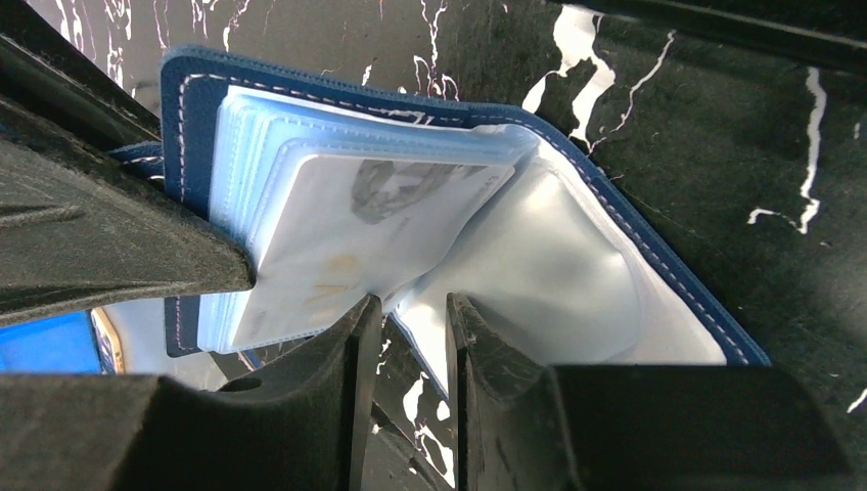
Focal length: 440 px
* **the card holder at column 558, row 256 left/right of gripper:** right
